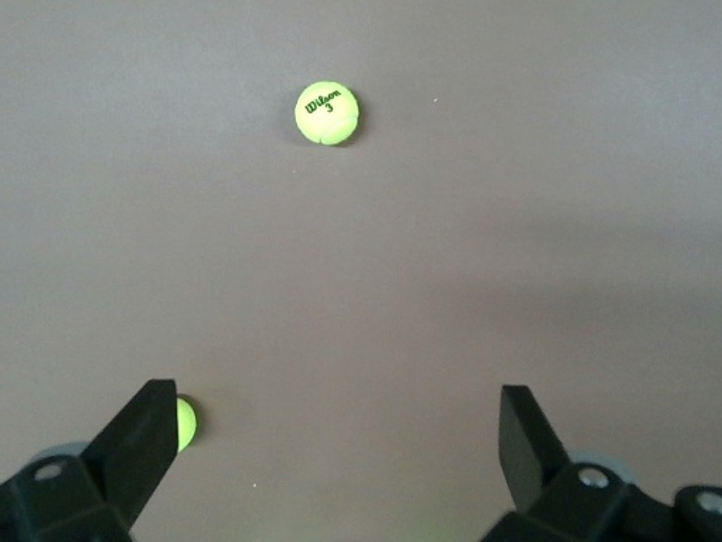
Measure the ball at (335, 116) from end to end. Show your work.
True size ≈ 6.8 cm
Edges: (299, 98), (356, 127)
Apparent size = √((356 - 299)² + (127 - 98)²) = 64 px
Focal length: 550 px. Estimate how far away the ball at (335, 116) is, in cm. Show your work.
Depth = focal length × true size / apparent size = 550 × 6.8 / 64 = 58.4 cm
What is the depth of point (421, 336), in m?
0.663
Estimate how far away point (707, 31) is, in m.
0.610
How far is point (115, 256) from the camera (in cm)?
66.6
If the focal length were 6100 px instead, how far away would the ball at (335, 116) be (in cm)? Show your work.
Depth = focal length × true size / apparent size = 6100 × 6.8 / 64 = 648.1 cm
